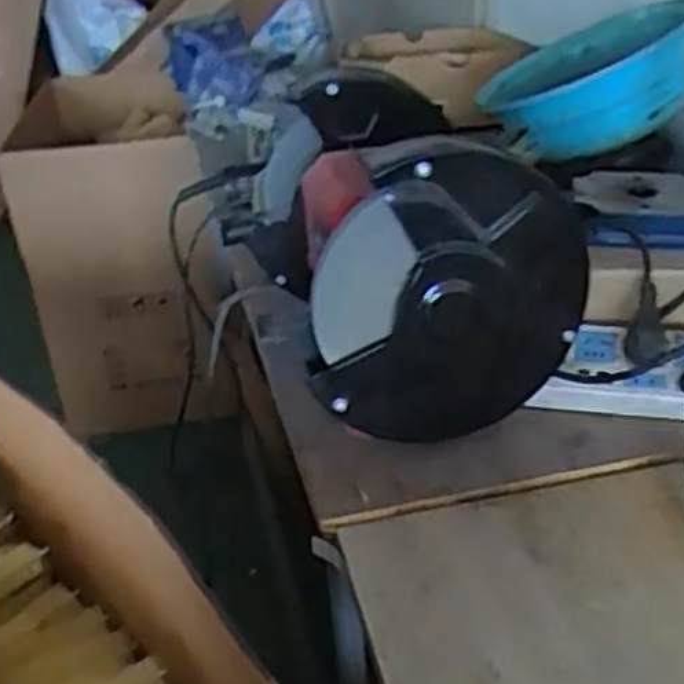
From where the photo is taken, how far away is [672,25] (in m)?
1.182

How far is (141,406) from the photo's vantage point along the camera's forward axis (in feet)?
6.606

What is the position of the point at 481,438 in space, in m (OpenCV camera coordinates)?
(0.113, 0.078, 0.736)

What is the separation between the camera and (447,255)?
641 millimetres

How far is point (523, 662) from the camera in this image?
0.542 meters

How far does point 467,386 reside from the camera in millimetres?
726

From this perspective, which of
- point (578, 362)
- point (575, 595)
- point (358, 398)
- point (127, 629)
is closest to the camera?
point (575, 595)

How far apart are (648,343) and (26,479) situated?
66.2 cm

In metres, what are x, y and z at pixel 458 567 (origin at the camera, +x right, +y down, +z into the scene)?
(0.082, 0.157, 0.629)

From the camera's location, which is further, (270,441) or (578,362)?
(270,441)

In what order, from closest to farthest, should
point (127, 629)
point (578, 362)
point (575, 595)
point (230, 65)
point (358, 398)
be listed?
1. point (575, 595)
2. point (358, 398)
3. point (578, 362)
4. point (127, 629)
5. point (230, 65)

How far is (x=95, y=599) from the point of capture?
94.4cm

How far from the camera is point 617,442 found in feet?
2.393

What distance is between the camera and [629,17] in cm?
118.5

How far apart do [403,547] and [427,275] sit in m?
0.193

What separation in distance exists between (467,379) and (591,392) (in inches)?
4.42

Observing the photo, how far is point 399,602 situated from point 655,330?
1.059ft

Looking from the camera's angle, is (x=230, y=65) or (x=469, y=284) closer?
(x=469, y=284)

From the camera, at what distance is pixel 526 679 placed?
533 millimetres

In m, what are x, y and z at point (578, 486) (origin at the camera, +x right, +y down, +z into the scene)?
(0.181, 0.110, 0.689)

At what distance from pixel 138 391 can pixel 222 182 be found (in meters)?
0.856

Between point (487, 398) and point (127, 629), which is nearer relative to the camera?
point (487, 398)

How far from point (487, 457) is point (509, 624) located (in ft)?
0.575
